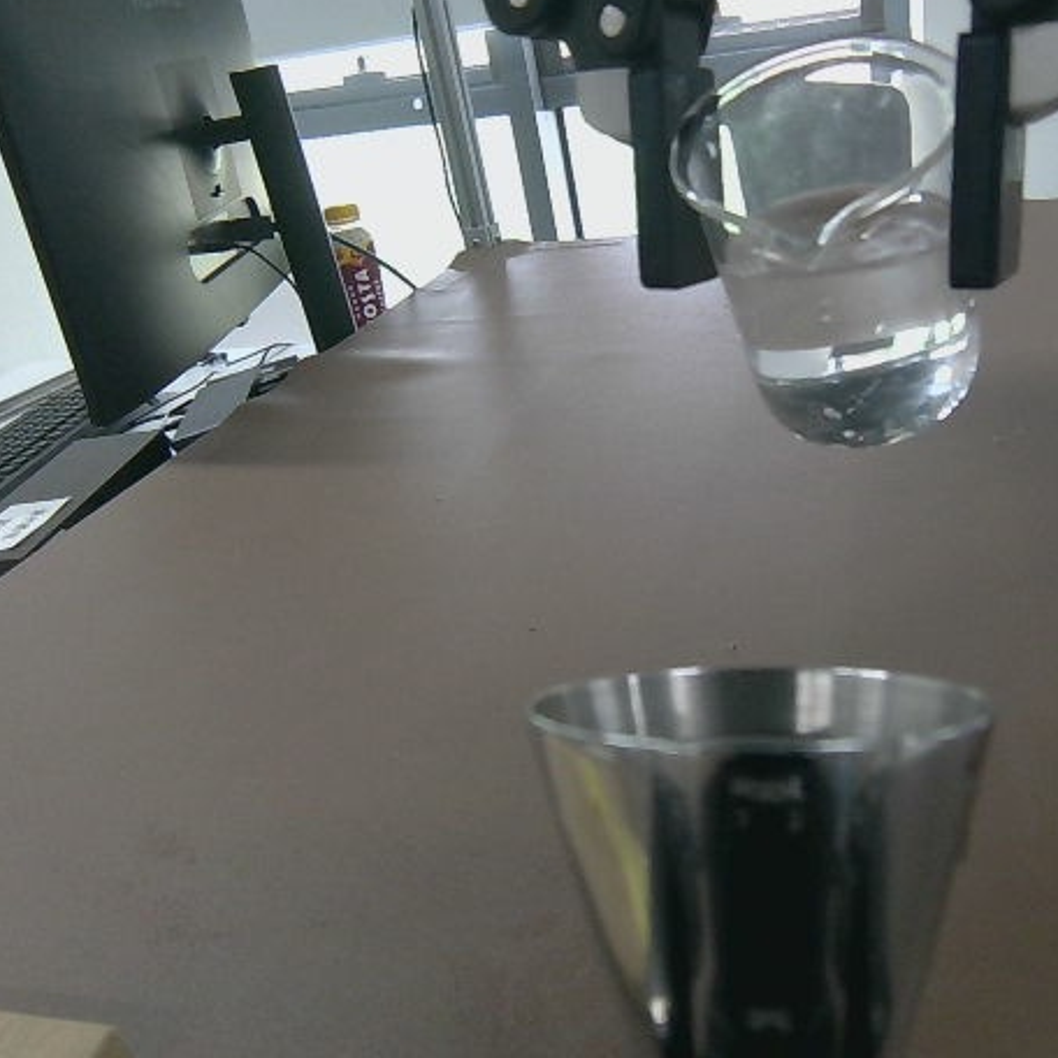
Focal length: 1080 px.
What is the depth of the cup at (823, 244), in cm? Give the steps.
Physical size ≈ 6.7 cm
Edge pixels: (805, 50), (843, 443)
Apparent size = √((843 - 805)² + (443 - 50)²) = 395 px
Depth = focal length × physical size / apparent size = 1080 × 6.7 / 395 = 18.3 cm
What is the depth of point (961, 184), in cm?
16.7
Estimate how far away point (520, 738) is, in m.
0.42
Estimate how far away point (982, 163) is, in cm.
16.5
